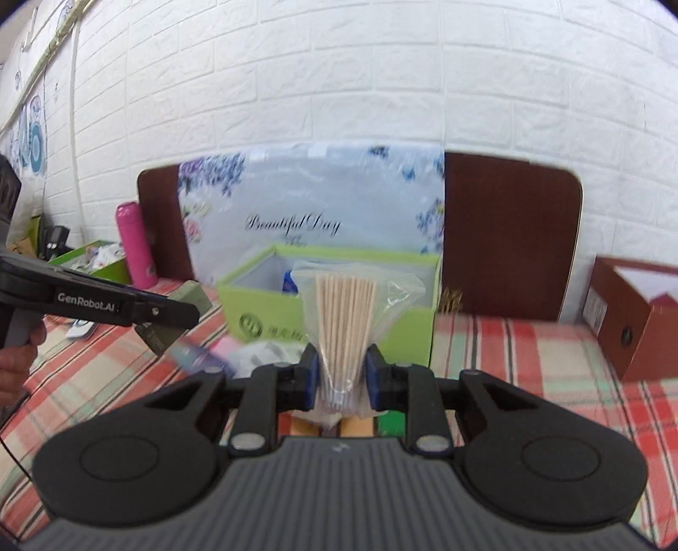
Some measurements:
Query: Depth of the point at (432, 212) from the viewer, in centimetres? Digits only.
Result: 42.7
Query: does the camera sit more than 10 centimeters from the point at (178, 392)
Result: no
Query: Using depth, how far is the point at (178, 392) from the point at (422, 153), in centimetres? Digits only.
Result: 41.7
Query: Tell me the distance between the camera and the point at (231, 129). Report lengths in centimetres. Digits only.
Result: 49.5
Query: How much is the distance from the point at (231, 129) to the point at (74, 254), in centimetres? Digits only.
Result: 62.0
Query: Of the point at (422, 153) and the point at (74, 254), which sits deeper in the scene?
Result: point at (74, 254)
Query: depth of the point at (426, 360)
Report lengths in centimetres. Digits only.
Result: 33.7
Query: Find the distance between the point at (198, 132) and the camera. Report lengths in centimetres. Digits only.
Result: 51.6
